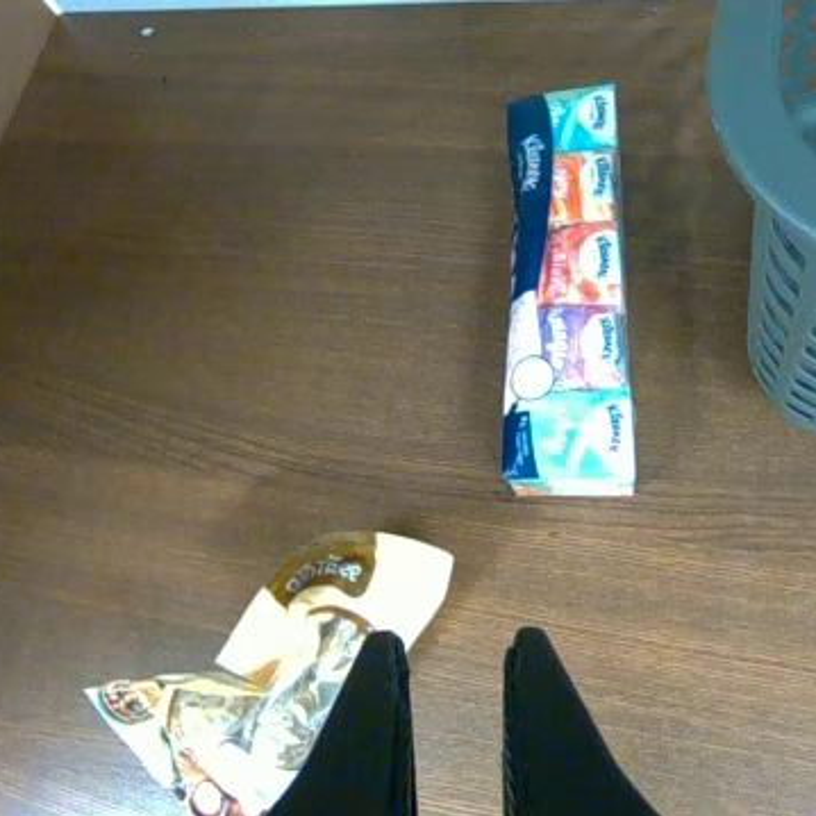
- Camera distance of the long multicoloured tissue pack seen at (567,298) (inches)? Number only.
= 17.4
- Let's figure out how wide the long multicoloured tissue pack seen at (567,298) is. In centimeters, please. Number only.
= 6.7
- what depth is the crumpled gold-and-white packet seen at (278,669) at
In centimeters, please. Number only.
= 41.4
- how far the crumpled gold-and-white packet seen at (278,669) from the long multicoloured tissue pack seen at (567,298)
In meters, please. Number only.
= 0.270
